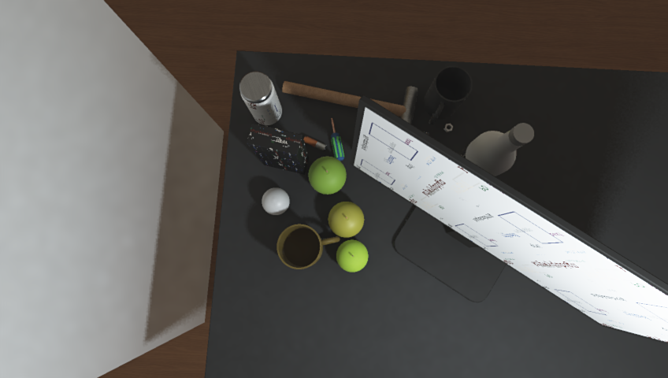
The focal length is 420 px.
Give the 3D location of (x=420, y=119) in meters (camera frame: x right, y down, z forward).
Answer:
(0.190, -0.153, 0.918)

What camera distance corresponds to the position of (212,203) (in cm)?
155.1

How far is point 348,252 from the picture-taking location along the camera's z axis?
0.817m

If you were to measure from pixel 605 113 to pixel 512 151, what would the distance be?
0.431m

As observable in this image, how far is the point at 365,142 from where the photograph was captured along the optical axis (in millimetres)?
587

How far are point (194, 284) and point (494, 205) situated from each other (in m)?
1.162

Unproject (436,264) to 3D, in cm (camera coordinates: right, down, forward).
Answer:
(21.0, 15.5, 86.0)

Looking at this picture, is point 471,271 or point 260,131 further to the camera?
point 471,271

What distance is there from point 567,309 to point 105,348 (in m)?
0.959

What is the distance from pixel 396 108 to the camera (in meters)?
0.896

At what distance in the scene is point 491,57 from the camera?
1.690 m

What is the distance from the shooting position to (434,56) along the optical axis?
169.2cm

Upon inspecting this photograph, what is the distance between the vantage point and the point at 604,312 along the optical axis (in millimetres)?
637

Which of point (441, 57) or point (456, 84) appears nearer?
point (456, 84)

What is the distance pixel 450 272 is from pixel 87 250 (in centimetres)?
71.2

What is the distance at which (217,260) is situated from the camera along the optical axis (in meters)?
0.874

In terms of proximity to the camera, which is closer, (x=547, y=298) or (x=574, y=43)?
(x=547, y=298)
